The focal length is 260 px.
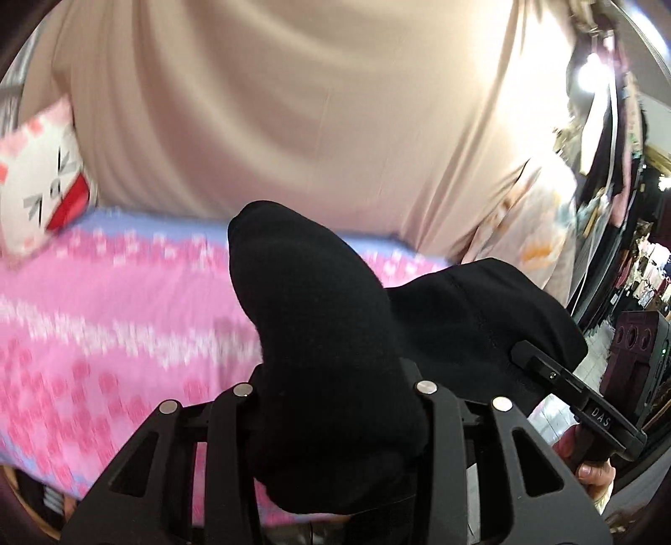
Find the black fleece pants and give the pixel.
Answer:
[319, 319]

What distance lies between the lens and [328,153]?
1.743ft

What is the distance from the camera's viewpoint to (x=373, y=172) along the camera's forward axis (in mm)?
594

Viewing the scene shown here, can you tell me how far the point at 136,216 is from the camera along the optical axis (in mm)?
558

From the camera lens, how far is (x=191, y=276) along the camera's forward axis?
1.542 ft

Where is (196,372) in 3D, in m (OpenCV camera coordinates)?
(-0.197, 0.141, 0.312)

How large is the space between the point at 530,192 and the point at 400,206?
459 millimetres

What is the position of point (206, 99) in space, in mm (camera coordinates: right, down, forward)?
(-259, -352, 387)

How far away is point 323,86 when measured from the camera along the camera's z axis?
16.53 inches

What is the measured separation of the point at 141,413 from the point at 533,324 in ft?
1.417

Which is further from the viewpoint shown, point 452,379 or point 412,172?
point 412,172

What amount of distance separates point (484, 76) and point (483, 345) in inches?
28.02

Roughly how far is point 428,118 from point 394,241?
43.4 cm

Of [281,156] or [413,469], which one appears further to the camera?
[281,156]

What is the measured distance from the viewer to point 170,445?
4.8 cm

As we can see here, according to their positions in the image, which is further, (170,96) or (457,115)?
(457,115)

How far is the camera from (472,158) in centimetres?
62.2

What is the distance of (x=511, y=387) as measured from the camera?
0.126 m
